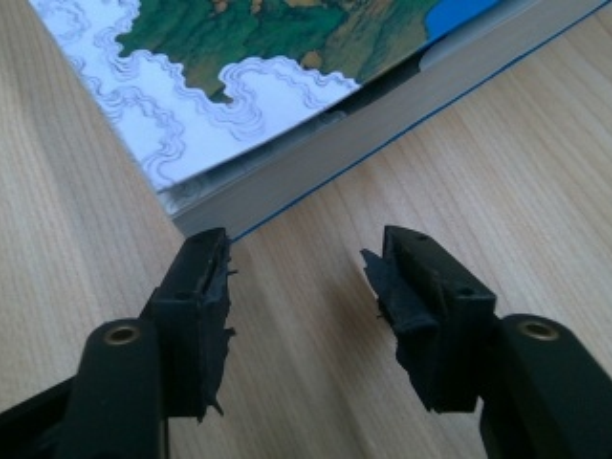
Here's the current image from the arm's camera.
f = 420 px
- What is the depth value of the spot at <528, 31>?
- It's about 13.2 centimetres away.
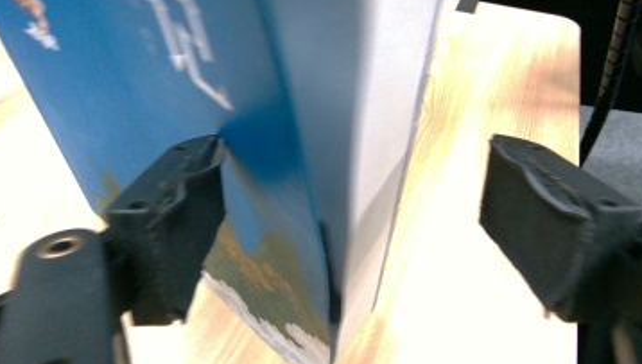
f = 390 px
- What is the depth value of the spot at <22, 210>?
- It's about 23.2 centimetres away.
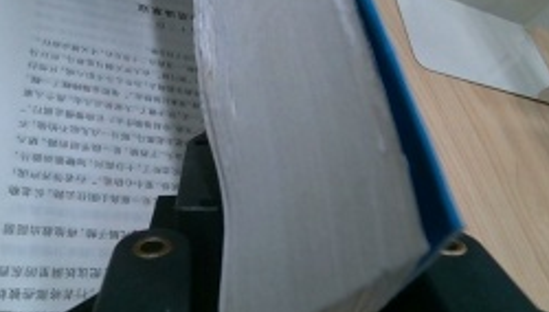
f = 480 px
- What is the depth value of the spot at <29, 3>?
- It's about 19.9 centimetres away.
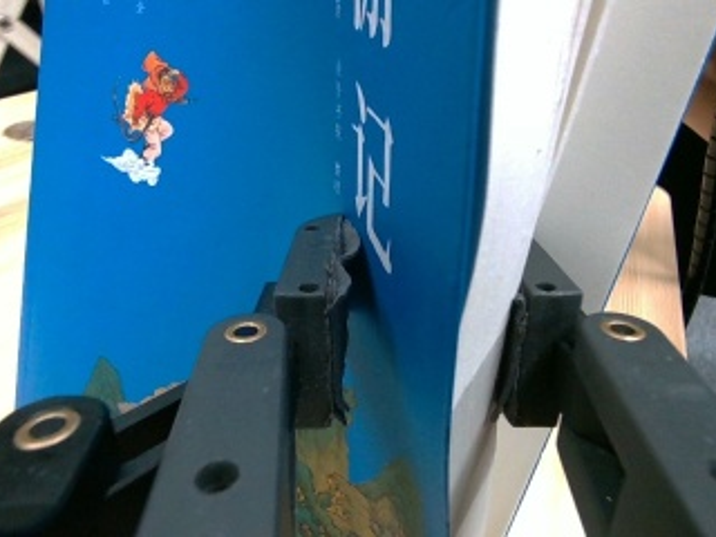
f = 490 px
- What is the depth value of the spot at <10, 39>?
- It's about 31.9 centimetres away.
